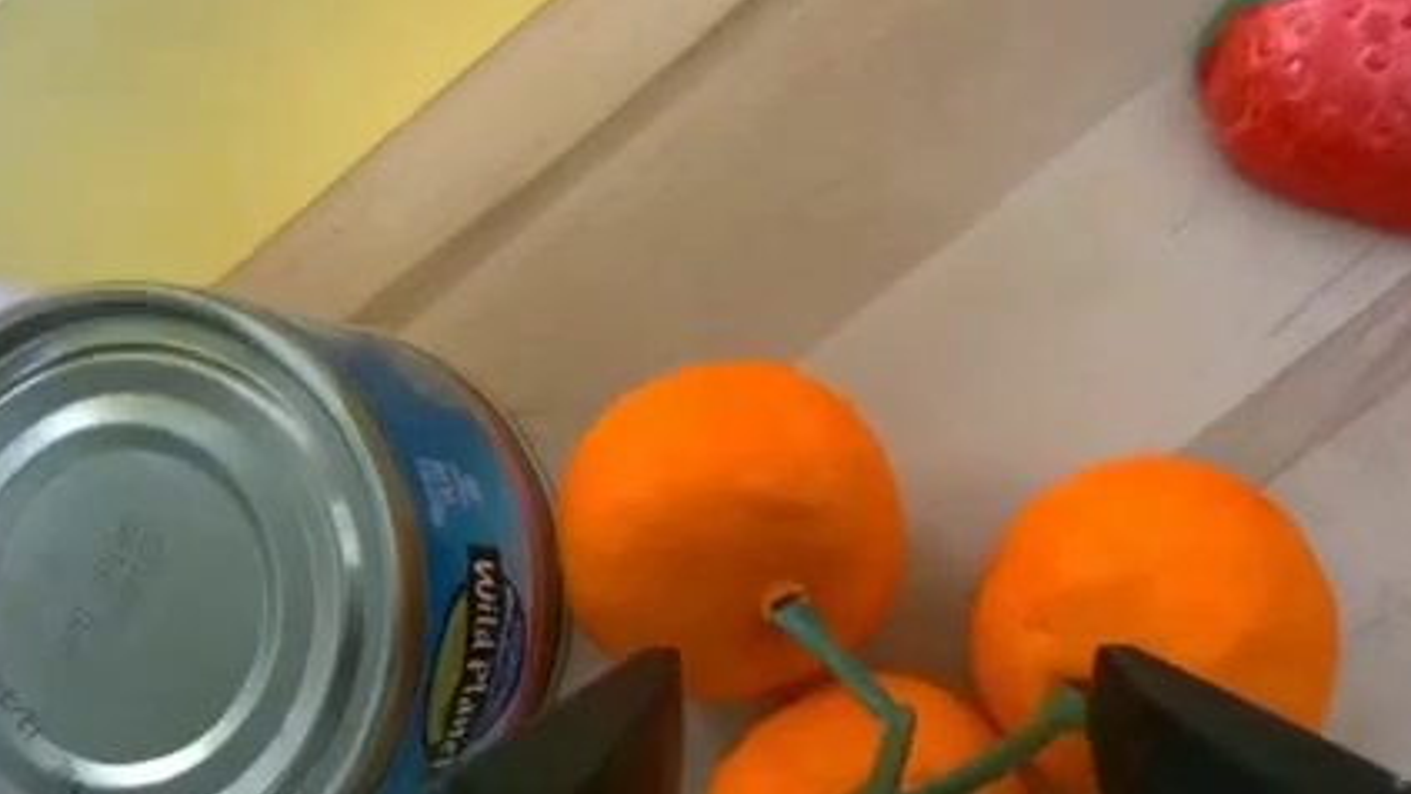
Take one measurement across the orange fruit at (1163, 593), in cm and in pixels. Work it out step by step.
Real span ≈ 4.0 cm
Edges: (979, 593), (1332, 593)
Span in the image = 1332 − 979 = 353 px
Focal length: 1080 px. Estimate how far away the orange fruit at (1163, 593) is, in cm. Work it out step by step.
Depth = focal length × real span ÷ span in the image = 1080 × 4.0 ÷ 353 = 12.2 cm
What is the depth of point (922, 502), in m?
0.16
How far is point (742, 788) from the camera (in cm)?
12.6
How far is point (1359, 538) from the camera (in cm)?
14.6
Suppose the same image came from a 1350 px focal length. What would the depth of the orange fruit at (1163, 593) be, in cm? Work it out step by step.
Depth = focal length × real span ÷ span in the image = 1350 × 4.0 ÷ 353 = 15.3 cm
